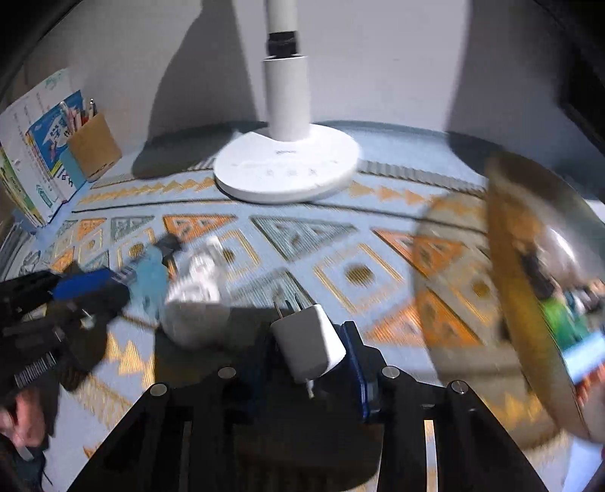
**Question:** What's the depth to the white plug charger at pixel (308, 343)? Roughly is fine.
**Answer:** That's 10 centimeters.

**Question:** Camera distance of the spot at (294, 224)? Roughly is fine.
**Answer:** 18 centimeters.

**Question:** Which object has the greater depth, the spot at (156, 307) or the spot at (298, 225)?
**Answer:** Farther: the spot at (298, 225)

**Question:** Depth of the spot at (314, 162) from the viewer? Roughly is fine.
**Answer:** Roughly 20 centimeters.

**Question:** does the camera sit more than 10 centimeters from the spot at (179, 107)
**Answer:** Yes.

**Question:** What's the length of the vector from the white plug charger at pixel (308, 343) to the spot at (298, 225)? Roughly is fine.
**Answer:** It comes to 10 centimeters.

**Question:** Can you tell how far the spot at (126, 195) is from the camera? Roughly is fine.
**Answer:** 24 centimeters, roughly.

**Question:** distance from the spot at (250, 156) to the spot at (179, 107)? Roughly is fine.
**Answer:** It's about 21 centimeters.

